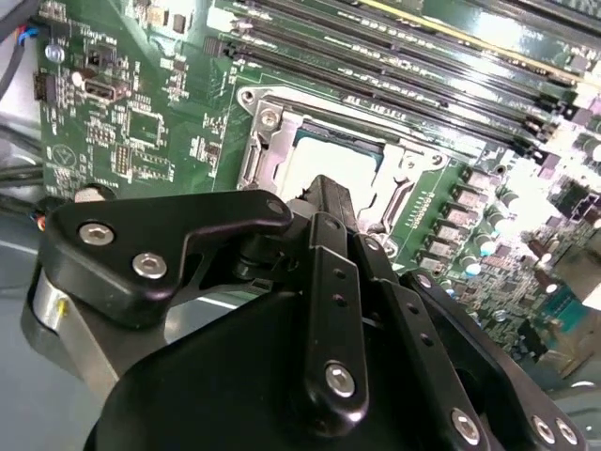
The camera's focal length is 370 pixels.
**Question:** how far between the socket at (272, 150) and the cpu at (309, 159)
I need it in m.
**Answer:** Estimated: 0.018 m.

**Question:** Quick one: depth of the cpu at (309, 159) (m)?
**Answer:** It's 0.176 m away.

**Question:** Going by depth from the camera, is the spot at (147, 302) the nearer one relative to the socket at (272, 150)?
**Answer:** Yes.

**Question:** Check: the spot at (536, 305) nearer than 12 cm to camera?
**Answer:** No.

